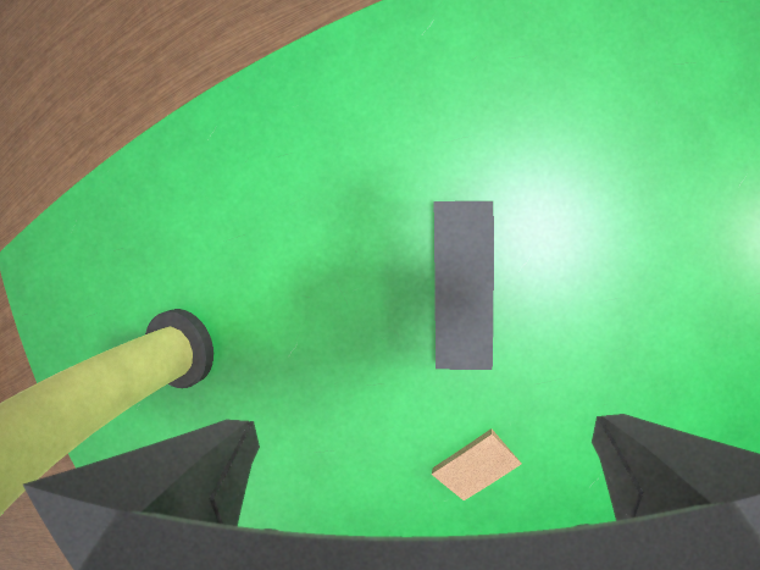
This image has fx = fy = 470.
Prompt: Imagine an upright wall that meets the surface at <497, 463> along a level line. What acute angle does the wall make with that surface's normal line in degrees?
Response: 15

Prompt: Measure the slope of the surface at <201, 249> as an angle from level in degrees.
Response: 0

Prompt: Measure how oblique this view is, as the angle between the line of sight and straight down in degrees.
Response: 14

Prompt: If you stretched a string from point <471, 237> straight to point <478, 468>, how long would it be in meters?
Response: 0.238

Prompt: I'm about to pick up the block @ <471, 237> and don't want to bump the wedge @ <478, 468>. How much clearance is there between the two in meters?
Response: 0.073

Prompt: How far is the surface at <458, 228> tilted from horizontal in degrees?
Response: 0

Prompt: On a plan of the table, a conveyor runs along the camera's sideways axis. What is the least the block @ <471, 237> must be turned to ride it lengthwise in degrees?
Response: 88

